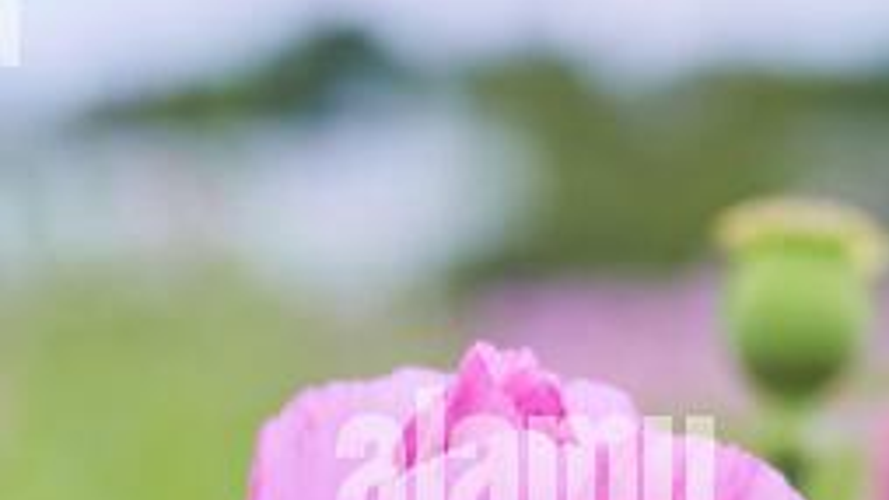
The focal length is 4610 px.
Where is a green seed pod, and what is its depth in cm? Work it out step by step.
Pixel: (799, 291)
Edges: (789, 396), (806, 201)
Size in pixels = √((806 − 789)² + (396 − 201)²) = 196 px
Actual size ≈ 3.0 cm
Depth = focal length × actual size ÷ size in pixels = 4610 × 3.0 ÷ 196 = 70.6 cm
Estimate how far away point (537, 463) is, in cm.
51.8
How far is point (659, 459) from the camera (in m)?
0.517
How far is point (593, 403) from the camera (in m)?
0.529
